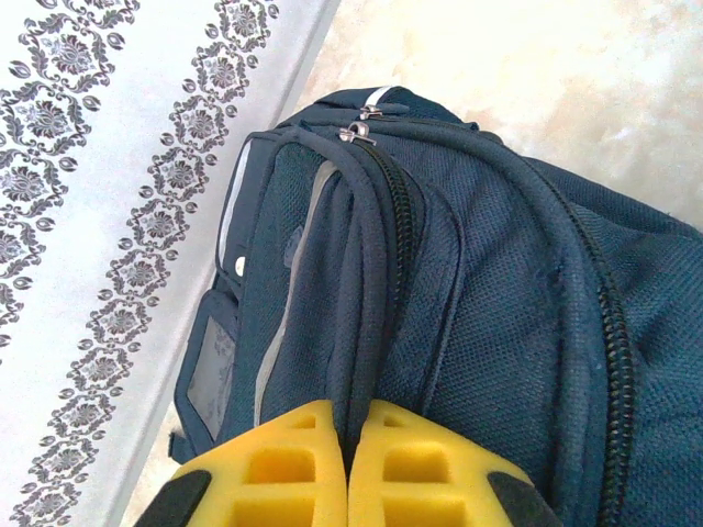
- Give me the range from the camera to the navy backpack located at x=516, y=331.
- About 3.5 inches.
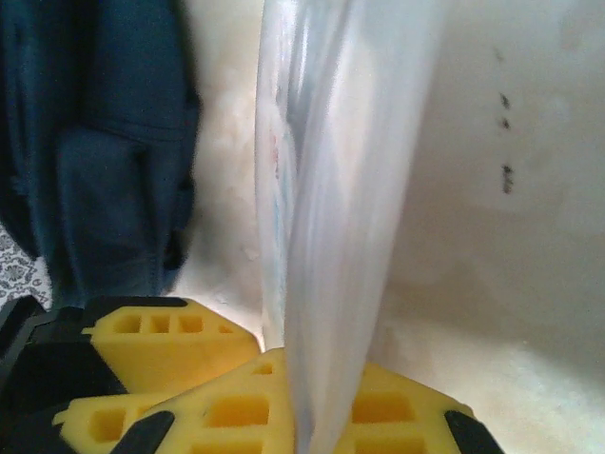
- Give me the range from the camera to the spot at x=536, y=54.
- About 2.8 inches.
